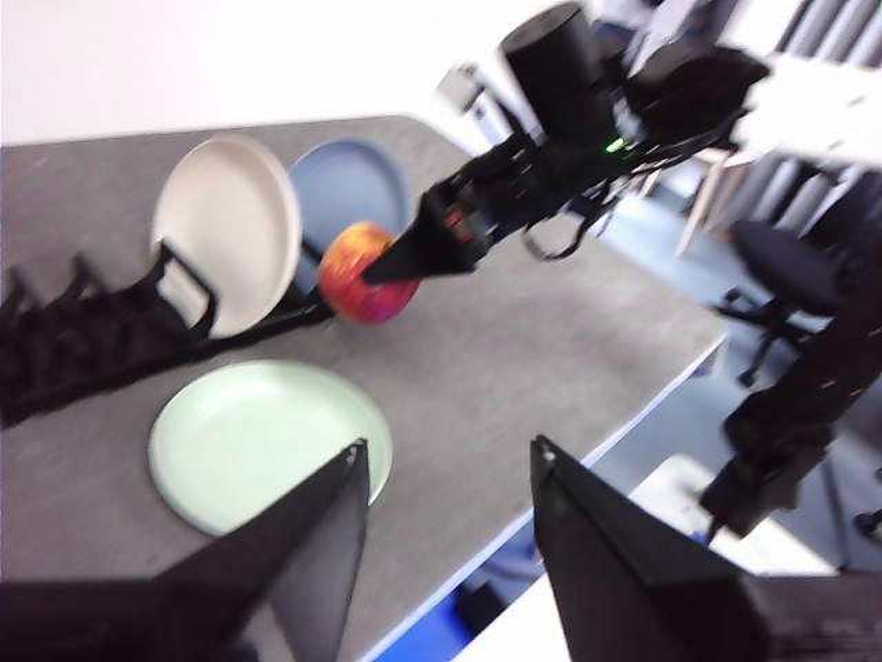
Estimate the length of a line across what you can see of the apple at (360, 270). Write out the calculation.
True size ≈ 8.4 cm
Endpoints: (332, 242), (401, 310)
Size in the image = √((401 - 332)² + (310 - 242)²) = 97 px
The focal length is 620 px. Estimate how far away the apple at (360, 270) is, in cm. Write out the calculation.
Depth = focal length · true size / size in the image = 620 · 8.4 / 97 = 53.7 cm
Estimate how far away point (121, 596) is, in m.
0.06
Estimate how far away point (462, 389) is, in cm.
71.7
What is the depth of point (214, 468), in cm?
54.2
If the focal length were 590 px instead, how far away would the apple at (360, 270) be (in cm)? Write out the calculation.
Depth = focal length · true size / size in the image = 590 · 8.4 / 97 = 51.1 cm
